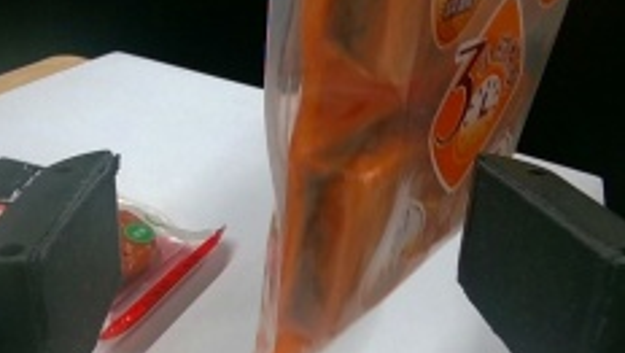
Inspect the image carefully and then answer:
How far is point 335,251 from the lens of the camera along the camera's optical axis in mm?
118

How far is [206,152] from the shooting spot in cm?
46.8

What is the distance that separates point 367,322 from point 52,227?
0.26 meters

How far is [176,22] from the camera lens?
133.8 centimetres

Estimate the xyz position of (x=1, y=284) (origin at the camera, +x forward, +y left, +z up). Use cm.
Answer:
(6.9, 3.9, -1.4)

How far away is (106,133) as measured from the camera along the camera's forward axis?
1.544 feet

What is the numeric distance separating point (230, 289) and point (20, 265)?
262 millimetres

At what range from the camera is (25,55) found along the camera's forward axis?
1.46 metres

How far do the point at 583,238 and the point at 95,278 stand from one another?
0.236 ft

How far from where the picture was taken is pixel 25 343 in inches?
2.83

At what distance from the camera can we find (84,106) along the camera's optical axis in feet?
1.67

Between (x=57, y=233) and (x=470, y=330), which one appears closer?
(x=57, y=233)

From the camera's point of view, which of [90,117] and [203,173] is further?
[90,117]

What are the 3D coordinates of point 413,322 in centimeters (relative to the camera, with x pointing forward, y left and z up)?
(32.7, -5.5, -8.1)

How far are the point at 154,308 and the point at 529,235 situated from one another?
0.767ft

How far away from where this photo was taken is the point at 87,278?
0.09 m

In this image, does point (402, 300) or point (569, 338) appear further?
point (402, 300)

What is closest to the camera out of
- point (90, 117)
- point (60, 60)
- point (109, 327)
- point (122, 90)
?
point (109, 327)

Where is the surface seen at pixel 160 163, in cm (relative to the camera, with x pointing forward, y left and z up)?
(44.2, 11.7, 1.0)

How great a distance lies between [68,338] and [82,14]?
1562mm

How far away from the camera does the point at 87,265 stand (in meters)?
0.09

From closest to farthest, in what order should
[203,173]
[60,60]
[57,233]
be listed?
[57,233] < [203,173] < [60,60]

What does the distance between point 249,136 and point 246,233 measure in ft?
0.48
